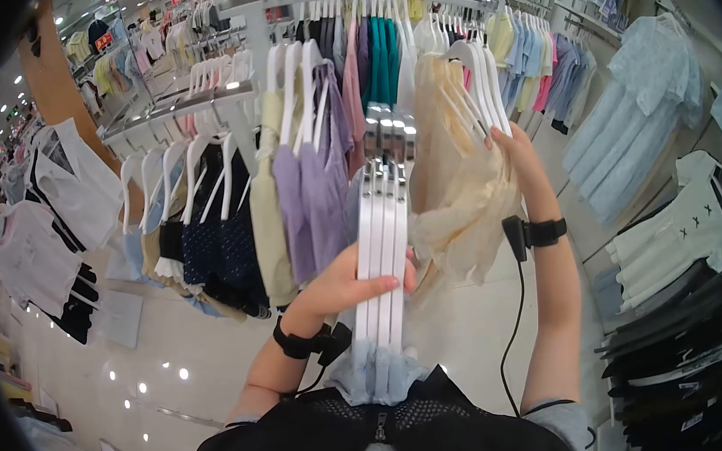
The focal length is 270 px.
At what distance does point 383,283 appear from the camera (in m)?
0.260

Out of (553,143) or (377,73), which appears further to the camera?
(553,143)

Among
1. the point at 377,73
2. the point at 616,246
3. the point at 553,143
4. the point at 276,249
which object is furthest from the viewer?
the point at 553,143

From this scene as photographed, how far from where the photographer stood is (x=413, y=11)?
2.437m

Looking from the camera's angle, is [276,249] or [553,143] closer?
[276,249]

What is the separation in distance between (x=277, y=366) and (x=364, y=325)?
14.9cm

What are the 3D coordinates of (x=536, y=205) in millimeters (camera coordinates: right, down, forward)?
(248, -29, 319)

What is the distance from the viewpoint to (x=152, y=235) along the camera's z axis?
47.7 cm

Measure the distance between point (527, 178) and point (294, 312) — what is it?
1.151ft

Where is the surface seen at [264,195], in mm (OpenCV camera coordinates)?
(-128, -40, 335)

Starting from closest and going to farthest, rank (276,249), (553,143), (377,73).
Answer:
1. (276,249)
2. (377,73)
3. (553,143)

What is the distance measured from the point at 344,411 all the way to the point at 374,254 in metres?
0.177

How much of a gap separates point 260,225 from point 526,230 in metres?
0.387

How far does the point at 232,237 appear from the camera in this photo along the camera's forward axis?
1.557 ft

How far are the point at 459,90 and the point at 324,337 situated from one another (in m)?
0.559

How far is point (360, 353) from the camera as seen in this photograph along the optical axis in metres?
0.259

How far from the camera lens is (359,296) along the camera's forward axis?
25.9 cm

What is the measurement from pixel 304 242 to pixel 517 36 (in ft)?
4.830

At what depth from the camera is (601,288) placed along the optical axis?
1.088 meters

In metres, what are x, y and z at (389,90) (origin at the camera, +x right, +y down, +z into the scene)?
(0.076, -0.379, 0.676)

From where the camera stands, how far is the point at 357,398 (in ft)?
0.846

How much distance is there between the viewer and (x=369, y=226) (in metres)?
0.257
